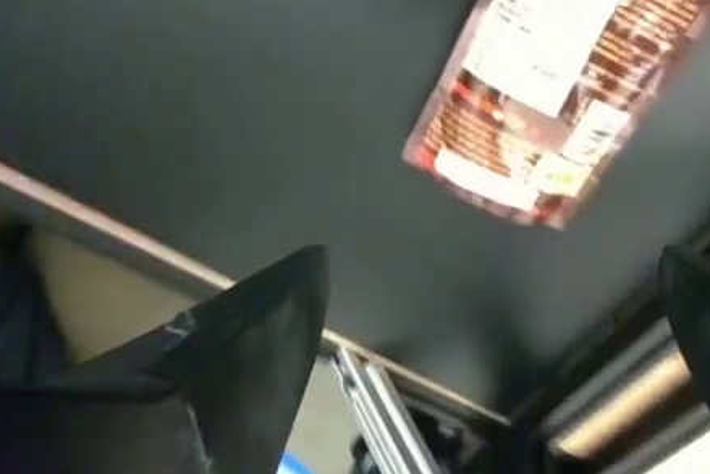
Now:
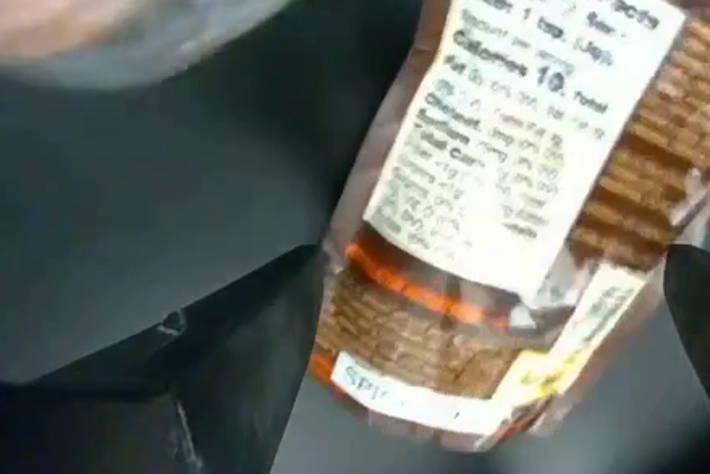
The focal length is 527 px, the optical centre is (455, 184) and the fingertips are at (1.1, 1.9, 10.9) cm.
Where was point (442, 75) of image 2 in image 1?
out of view
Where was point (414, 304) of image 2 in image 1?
[486, 114]
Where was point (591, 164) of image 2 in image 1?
[590, 38]
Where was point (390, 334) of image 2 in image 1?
[470, 132]
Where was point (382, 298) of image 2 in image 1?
[468, 109]
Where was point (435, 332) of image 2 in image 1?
[496, 132]
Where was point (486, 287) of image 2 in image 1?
[527, 107]
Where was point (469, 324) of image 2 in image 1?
[516, 130]
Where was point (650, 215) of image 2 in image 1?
[624, 71]
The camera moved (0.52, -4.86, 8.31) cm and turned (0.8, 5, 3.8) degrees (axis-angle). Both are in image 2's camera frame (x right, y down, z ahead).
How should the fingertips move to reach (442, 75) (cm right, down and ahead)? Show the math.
Match in image 1: out of view, so can't triangulate
Depth ≈ 9.0 cm
Right of the camera = (x - centre x) × depth / focal length = (442 - 455) × 9.0 / 527 = -0.2 cm
Down from the camera = (y - centre y) × depth / focal length = (75 - 184) × 9.0 / 527 = -1.9 cm
Offset = (right, down, depth) - fingertips = (-0.2, -1.9, 9.0) - (1.1, 1.9, 10.9) = (-1.3, -3.8, -1.9) cm
Is that point where the fingertips would close? no
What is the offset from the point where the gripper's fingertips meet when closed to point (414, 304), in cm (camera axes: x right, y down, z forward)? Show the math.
Match in image 1: (486, 114)
Lens distortion: small
With the camera's turn undone = (486, 114) rotated by (-0.8, -5, -3.8) degrees = (436, 121)
Shift in y = 121 - 304 = -183 px
Pixels from centre = 121 - 184 = -63 px
Depth = (focal length × move down - pixels from centre × move ahead) / shift = (527 × (-4.86) - (-63) × 8.31) / (-183) = (-2561.22 - (-523.53)) / (-183) = -2037.69 / (-183) = 11.1 cm
Right of the camera = (x - centre x) × depth / focal length = (414 - 455) × 11.1 / 527 = -0.9 cm
Down from the camera = (y - centre y) × depth / focal length = (304 - 184) × 11.1 / 527 = 2.5 cm
Offset = (right, down, depth) - fingertips = (-0.9, 2.5, 11.1) - (1.1, 1.9, 10.9) = (-2.0, 0.6, 0.2) cm
Is that point where the fingertips would close? yes
